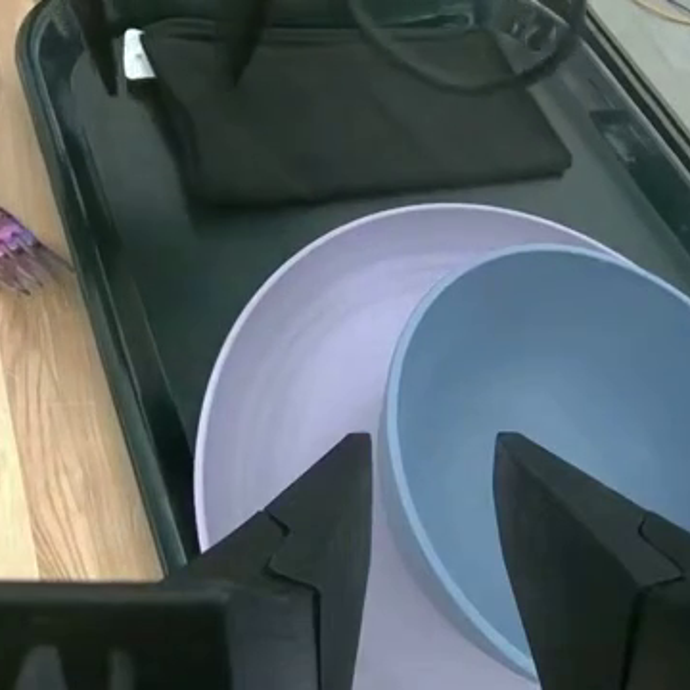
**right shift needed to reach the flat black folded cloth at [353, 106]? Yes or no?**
no

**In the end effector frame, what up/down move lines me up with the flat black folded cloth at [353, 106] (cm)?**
Shift 6.0 centimetres up to line up.

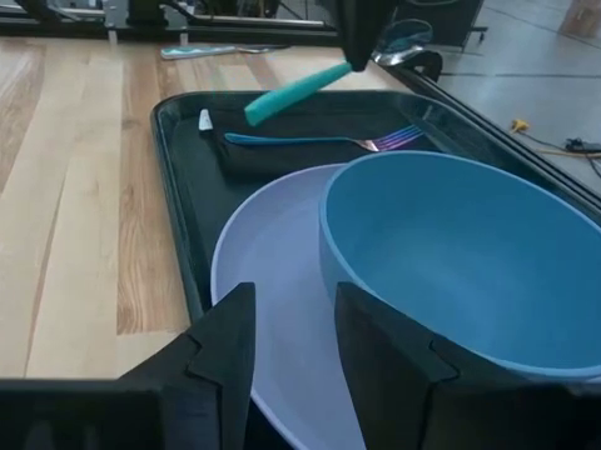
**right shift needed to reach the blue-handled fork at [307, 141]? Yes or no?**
yes

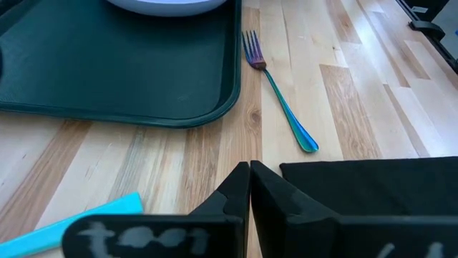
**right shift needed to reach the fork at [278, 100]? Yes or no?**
yes

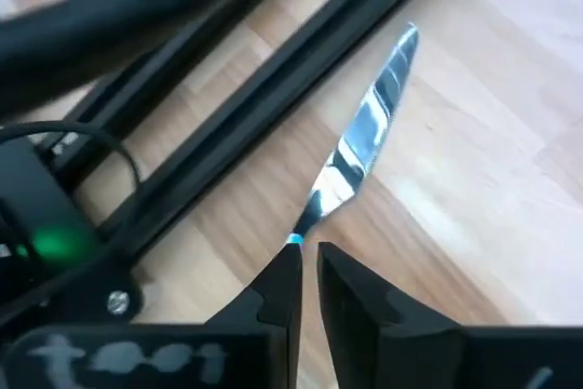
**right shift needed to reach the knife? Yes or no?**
yes

